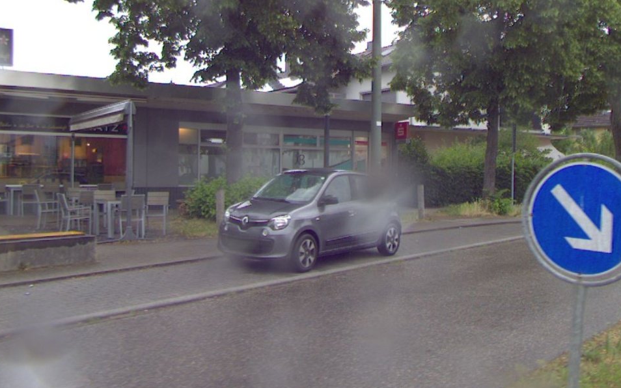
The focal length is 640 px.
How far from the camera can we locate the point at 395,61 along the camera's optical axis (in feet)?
71.8

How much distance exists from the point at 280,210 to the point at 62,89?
10859 mm

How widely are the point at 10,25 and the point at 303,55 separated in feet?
27.7

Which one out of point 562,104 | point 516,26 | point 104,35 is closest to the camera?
point 104,35

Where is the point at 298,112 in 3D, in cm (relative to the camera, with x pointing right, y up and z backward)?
(-48, 292, -2392)

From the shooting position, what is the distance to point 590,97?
2517 centimetres

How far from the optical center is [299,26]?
16968 mm

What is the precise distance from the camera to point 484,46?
21121 mm

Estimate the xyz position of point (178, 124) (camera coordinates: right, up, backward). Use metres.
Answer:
(-4.49, 2.28, -21.54)

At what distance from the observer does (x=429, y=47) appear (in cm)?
2314

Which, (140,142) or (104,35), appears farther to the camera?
(140,142)

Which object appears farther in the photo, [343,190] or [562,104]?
[562,104]

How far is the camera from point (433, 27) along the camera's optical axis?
75.1ft

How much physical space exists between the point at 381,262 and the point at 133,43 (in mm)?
9144

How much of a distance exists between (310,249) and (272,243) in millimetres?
729

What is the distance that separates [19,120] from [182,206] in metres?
6.13

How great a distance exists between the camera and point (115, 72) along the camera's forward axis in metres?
16.4

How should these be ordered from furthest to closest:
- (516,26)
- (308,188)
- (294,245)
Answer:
(516,26) > (308,188) > (294,245)

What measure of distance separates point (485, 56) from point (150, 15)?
10124 millimetres

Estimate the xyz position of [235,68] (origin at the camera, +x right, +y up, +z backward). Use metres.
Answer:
(-1.95, 3.12, -16.33)

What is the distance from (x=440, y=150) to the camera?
3019 cm

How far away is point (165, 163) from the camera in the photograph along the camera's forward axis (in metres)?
21.1

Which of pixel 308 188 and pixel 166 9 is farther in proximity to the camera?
pixel 166 9
